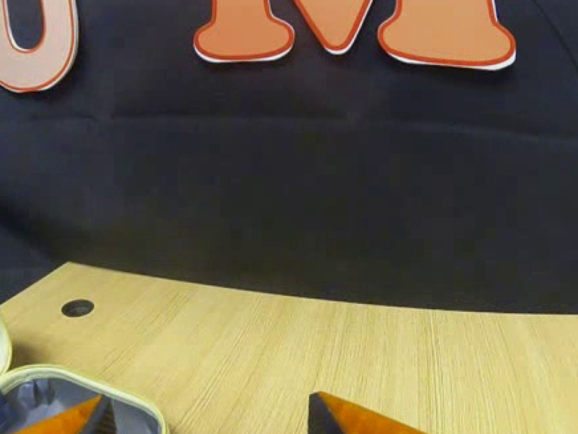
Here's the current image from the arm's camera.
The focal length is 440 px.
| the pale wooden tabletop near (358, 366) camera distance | 493 millimeters |
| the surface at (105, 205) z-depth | 601 millimeters |
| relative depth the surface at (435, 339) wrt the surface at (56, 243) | -127 millimeters |
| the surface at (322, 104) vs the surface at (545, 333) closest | the surface at (322, 104) |
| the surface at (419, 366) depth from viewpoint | 490 millimeters |
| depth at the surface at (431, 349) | 522 millimeters |
